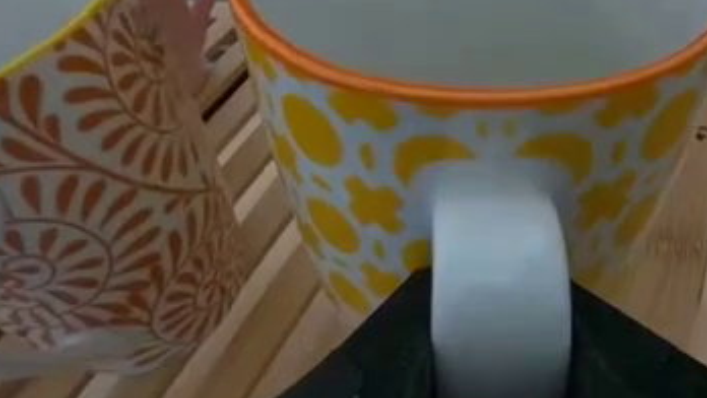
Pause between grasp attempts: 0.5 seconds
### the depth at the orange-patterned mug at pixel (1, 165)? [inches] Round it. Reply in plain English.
It's roughly 5 inches from the lens.

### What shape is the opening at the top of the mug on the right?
Round

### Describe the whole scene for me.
Two patterned mugs stand close together on a slatted wooden surface. The one on the left has a brown leafy swirl design, and the one on the right has yellow shapes on white with a white handle facing the camera. Dark gripper parts show at the bottom of the view.

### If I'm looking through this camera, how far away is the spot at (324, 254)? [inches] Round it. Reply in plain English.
Looks like 5 inches.

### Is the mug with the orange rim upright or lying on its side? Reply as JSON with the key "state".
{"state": "upright"}

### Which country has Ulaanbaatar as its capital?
Mongolia

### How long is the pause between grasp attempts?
The pause between grasp attempts is 0.5 seconds.

